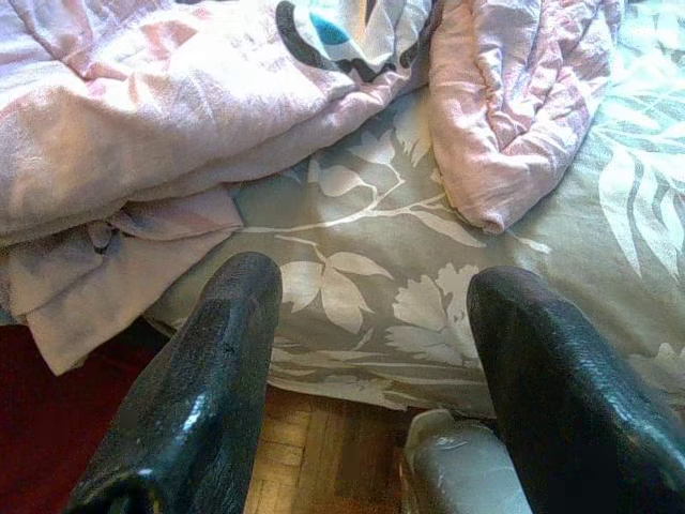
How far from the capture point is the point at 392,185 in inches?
10.66

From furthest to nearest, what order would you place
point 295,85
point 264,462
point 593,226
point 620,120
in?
1. point 264,462
2. point 620,120
3. point 593,226
4. point 295,85

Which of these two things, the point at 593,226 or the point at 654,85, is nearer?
the point at 593,226

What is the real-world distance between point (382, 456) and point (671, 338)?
44.0 cm

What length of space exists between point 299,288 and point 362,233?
0.055 m

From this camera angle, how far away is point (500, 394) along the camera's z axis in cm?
8.9

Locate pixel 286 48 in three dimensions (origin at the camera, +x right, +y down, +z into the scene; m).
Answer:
(-0.029, -0.114, 0.233)

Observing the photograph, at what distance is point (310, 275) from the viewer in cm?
27.7

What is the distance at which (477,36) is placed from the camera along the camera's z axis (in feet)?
0.792

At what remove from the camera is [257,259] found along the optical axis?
0.099 m

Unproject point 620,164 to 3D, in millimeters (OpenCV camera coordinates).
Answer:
(177, -59, 266)

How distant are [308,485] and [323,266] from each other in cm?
44.9

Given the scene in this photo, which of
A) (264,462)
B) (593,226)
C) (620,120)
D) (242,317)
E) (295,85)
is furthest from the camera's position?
(264,462)

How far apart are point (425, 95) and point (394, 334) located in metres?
0.161

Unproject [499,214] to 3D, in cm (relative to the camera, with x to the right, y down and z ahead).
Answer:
(9.1, -2.4, 24.2)

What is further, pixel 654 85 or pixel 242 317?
pixel 654 85

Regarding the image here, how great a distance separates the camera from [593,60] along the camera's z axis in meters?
0.270

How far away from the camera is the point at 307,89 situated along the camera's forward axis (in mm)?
236

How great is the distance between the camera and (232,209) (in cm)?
27.0

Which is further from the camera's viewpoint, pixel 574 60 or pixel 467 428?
pixel 467 428

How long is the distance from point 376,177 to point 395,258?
5.4 cm

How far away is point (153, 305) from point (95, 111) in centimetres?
16.2

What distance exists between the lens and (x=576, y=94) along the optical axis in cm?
25.9
